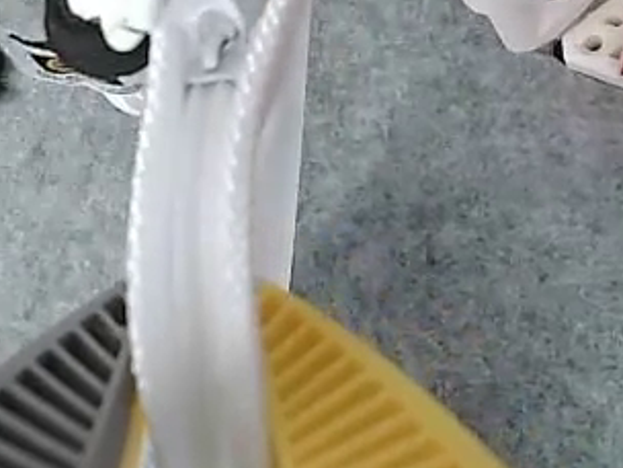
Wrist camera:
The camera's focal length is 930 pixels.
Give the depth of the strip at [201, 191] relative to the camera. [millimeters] Its depth is about 115 millimeters.
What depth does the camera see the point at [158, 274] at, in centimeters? Roughly 11.4 centimeters.
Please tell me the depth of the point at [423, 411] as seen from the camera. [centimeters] Approximately 10.4 centimeters.
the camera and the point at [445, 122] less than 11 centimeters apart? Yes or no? No.
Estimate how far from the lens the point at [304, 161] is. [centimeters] Depth: 28.4 centimeters.
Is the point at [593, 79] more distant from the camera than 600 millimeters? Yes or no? No.
